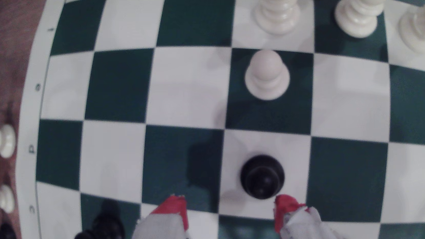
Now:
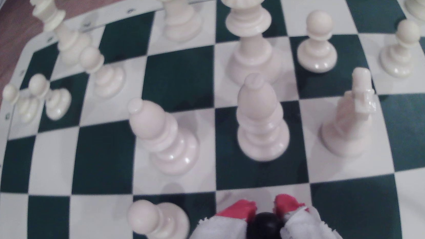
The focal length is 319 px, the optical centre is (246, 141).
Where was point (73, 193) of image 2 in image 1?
[159, 43]
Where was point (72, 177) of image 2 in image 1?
[158, 28]
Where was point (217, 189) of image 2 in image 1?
[316, 50]
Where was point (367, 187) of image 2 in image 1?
out of view
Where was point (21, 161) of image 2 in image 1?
[86, 18]
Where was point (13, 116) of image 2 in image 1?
out of view
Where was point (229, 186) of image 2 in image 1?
[326, 50]
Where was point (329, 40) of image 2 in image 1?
out of view
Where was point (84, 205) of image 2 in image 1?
[172, 55]
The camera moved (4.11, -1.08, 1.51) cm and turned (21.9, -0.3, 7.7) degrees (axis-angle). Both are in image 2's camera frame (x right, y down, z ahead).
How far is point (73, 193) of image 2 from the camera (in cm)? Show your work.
In image 1: (159, 43)
Lens distortion: too large to triangulate
Depth ≈ 13.0 cm
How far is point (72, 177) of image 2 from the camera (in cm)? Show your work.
In image 1: (158, 28)
Lens distortion: too large to triangulate
Depth ≈ 13.3 cm
